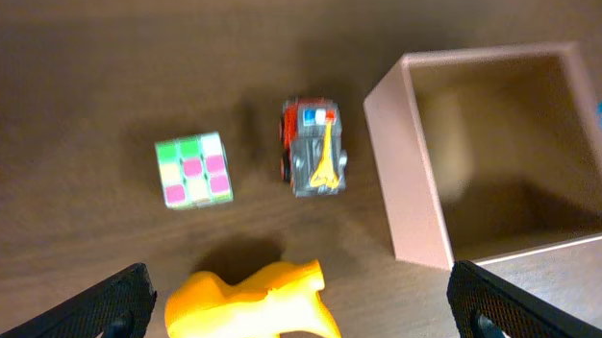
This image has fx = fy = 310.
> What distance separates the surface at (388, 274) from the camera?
Close to 34.0 centimetres.
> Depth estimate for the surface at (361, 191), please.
The depth is 35.3 centimetres.
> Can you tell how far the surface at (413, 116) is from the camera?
Roughly 26.6 centimetres from the viewpoint.
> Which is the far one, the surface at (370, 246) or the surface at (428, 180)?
The more distant is the surface at (370, 246).
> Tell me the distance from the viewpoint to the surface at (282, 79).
Close to 36.6 centimetres.
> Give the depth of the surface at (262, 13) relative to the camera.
Maybe 37.9 centimetres.
